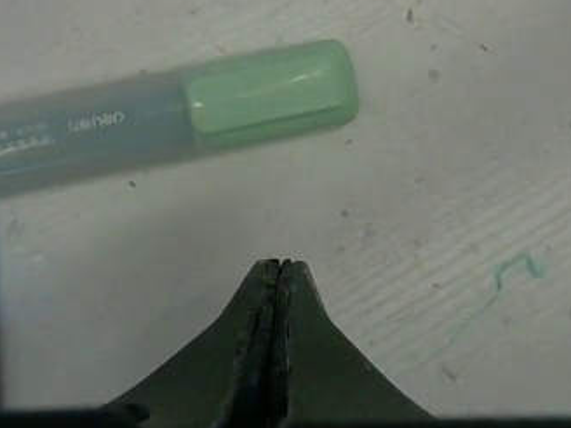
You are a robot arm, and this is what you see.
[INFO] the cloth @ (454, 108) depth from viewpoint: Cloth not found.
[INFO] true distance the surface at (82, 246) to the mint pen @ (54, 134): 3.1 centimeters.
[INFO] distance camera to the surface at (208, 348): 9.8 centimeters.
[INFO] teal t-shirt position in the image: Not found.
[INFO] farther item, the surface at (248, 324) vs the surface at (195, 32): The surface at (195, 32).
